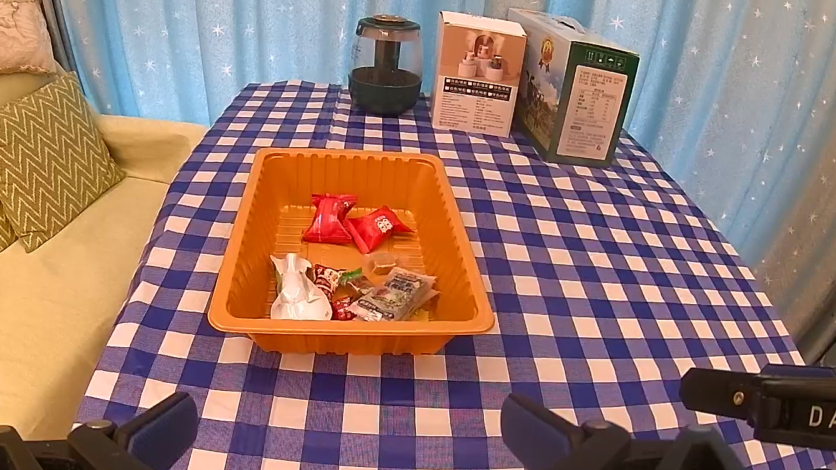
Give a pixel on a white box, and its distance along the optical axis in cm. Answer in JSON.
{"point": [478, 73], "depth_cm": 67}
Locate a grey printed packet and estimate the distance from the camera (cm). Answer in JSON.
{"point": [394, 295], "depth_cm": 40}
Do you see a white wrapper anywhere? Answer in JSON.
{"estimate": true}
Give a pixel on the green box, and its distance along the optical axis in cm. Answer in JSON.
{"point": [578, 89], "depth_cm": 59}
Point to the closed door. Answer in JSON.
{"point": null}
